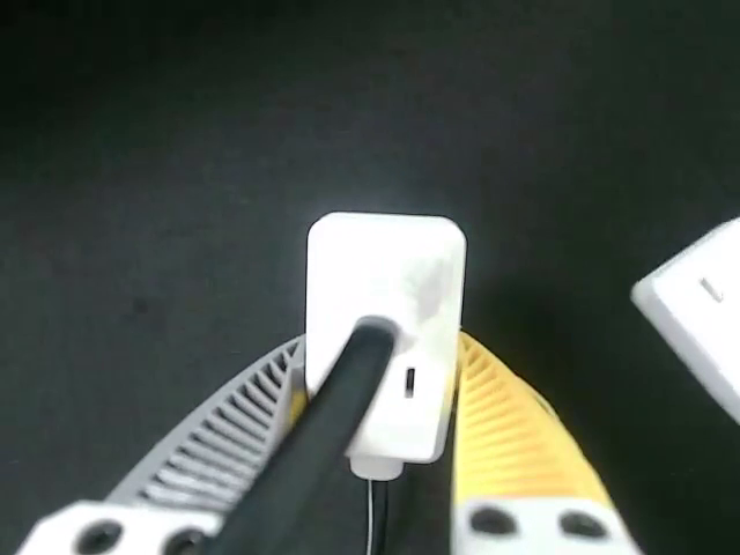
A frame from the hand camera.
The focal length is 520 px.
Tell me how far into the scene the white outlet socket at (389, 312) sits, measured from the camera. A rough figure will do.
Approx. 4 in
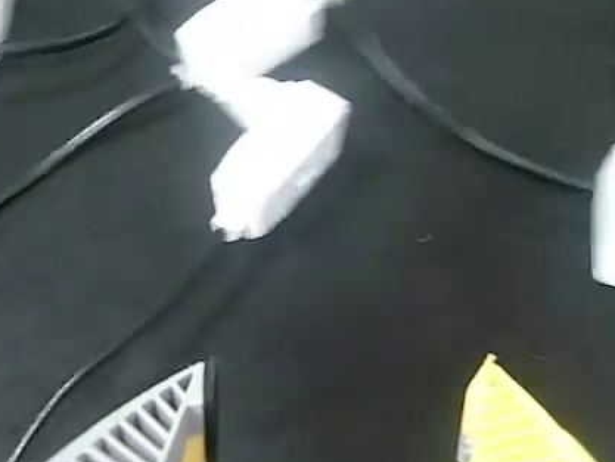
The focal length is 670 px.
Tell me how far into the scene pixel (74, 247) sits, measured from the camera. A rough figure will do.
Approx. 9 in
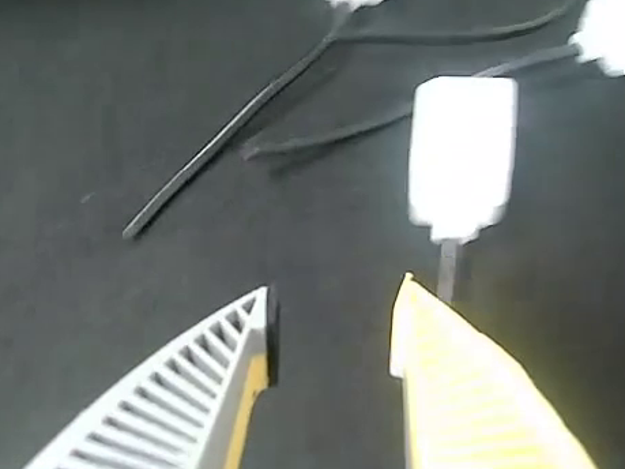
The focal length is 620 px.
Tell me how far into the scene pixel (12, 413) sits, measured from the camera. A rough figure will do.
Approx. 8 in
